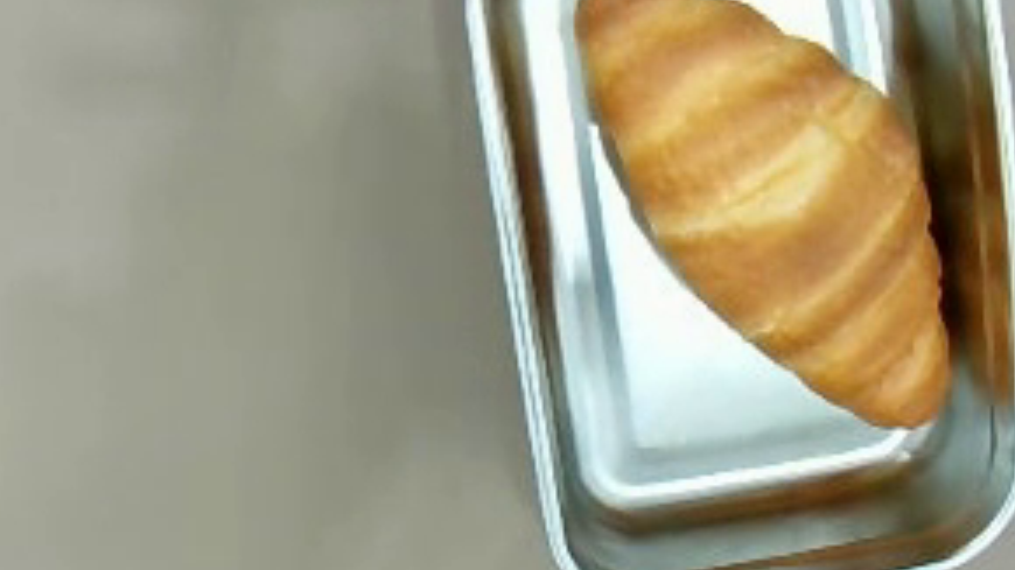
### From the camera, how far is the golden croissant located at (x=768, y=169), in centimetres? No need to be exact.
29 cm.

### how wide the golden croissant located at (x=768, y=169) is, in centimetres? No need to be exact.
7 cm.

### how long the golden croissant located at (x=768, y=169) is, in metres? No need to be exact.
0.13 m.

